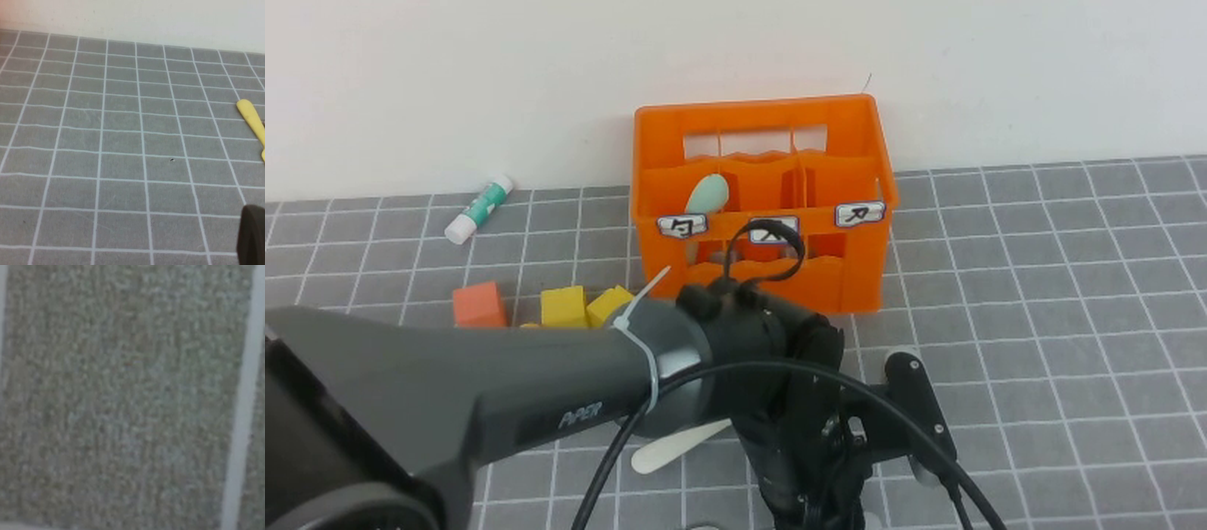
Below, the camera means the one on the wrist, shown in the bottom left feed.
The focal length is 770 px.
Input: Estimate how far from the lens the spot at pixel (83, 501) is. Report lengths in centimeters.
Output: 13.1
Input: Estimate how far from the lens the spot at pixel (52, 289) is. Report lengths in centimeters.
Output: 12.5
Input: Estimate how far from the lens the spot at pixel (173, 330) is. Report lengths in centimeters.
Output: 12.3
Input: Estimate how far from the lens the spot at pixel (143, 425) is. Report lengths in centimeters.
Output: 12.7
